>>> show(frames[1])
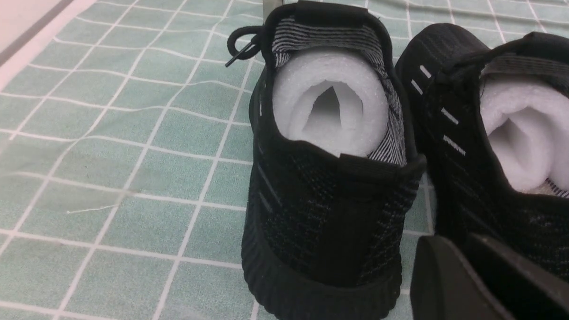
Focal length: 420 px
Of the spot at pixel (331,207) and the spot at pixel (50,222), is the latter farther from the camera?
yes
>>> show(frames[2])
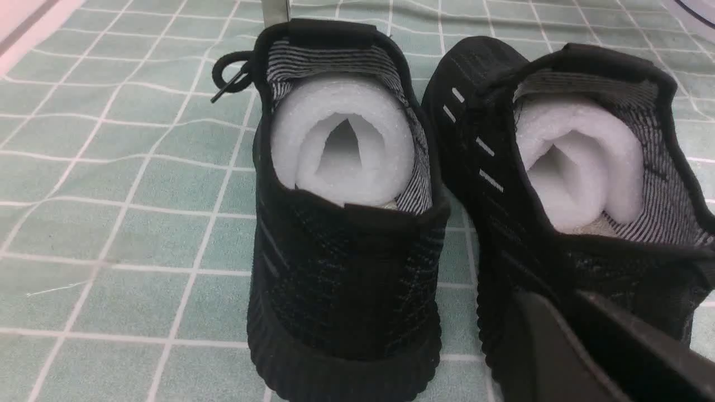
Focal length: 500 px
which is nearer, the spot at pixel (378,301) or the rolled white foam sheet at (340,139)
the spot at pixel (378,301)
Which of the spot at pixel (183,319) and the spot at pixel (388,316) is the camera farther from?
the spot at pixel (183,319)
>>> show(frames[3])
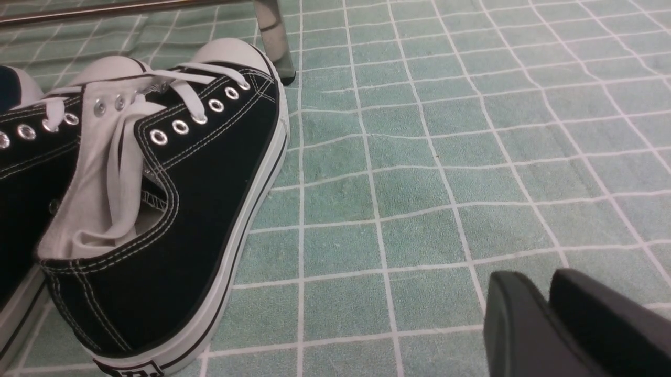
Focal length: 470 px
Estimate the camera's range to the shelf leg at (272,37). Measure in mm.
approximately 412mm
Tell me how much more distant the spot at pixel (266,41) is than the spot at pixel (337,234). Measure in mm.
approximately 117mm
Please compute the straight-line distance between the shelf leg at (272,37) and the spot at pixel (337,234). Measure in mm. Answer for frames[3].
approximately 206mm
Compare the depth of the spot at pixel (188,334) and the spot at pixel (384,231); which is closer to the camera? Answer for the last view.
the spot at pixel (188,334)
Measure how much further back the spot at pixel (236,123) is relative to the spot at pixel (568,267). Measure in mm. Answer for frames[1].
approximately 158mm
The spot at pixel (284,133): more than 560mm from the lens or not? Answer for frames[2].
no
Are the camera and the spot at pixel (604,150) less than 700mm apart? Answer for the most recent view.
yes
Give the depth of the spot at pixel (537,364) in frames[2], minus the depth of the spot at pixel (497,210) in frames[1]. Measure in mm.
-101mm
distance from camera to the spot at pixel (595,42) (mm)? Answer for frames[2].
approximately 478mm
